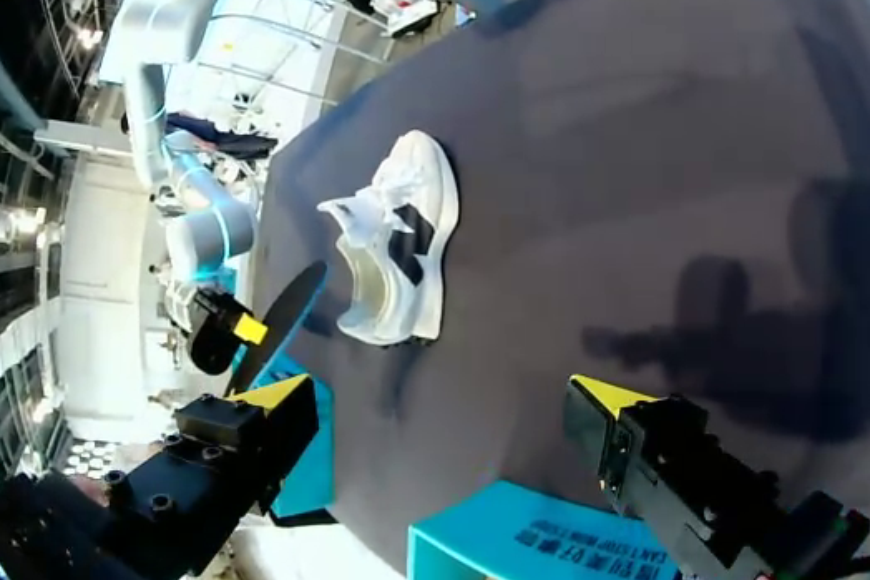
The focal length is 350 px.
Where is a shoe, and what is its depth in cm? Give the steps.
Location: (399, 223)
Edges: (381, 165), (411, 336)
Apparent size = √((411 - 381)² + (336 - 165)²) = 174 px
Actual size ≈ 21.9 cm
Depth = focal length × actual size / apparent size = 350 × 21.9 / 174 = 44.1 cm
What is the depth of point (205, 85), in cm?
353.0
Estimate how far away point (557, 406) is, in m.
0.321
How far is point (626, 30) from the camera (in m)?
0.302
